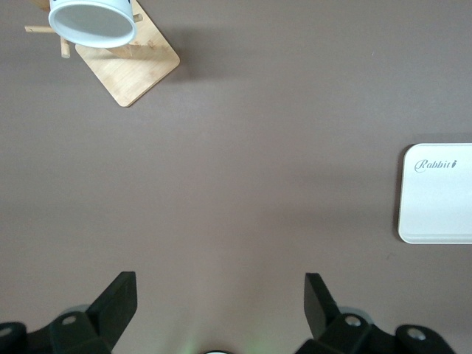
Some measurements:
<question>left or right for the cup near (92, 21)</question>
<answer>Left</answer>
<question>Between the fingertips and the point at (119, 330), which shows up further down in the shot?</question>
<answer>The point at (119, 330)</answer>
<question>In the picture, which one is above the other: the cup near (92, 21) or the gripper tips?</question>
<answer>The cup near (92, 21)</answer>
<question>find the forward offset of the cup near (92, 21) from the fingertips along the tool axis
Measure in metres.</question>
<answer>Approx. 0.205 m</answer>
